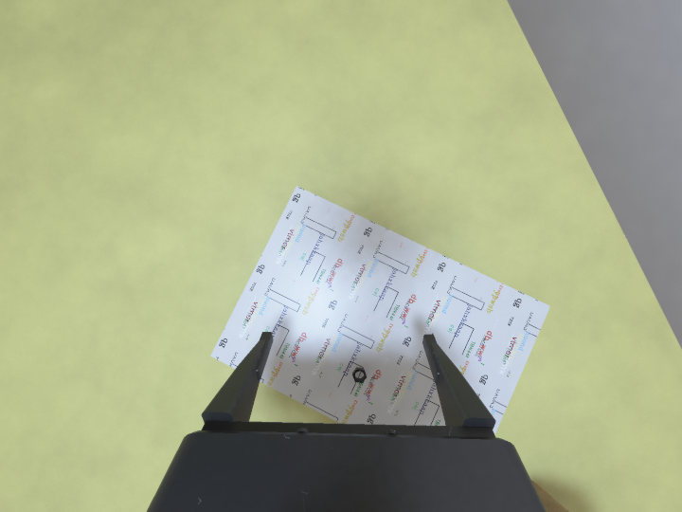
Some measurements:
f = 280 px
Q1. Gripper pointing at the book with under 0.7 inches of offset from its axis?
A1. no

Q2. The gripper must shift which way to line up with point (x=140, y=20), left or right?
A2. left

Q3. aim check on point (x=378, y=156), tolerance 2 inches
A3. no

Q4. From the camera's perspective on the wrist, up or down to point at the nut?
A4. down

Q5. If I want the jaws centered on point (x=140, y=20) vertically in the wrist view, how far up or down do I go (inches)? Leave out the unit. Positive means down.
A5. -7.7

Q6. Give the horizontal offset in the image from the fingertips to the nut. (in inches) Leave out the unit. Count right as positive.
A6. 0.4

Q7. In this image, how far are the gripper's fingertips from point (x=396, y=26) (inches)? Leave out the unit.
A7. 10.9

